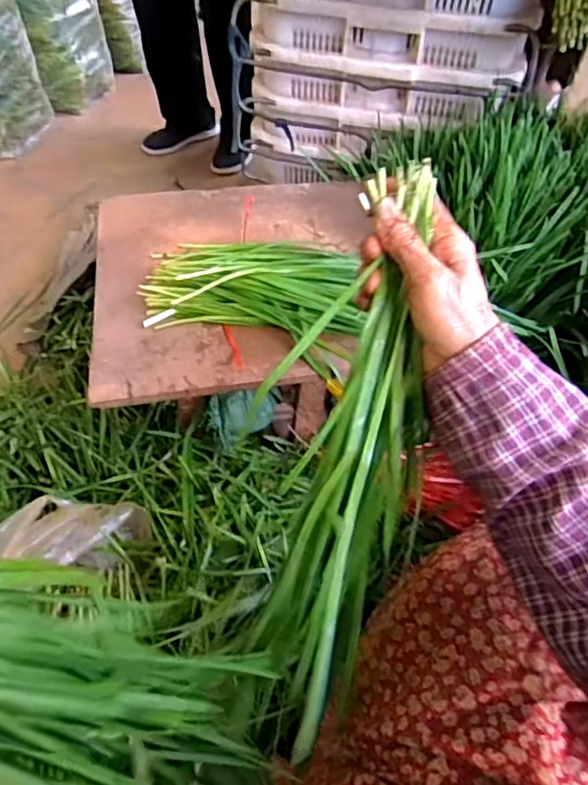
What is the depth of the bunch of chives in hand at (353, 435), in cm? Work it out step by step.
Opposite edges: (428, 162), (296, 764)
Real size ~ 40.1 cm
Size in the image = sqrt((428 - 296)**2 + (764 - 162)**2) = 616 px
Focal length ~ 550 px
Depth = focal length * real size / size in the image = 550 * 40.1 / 616 = 35.8 cm
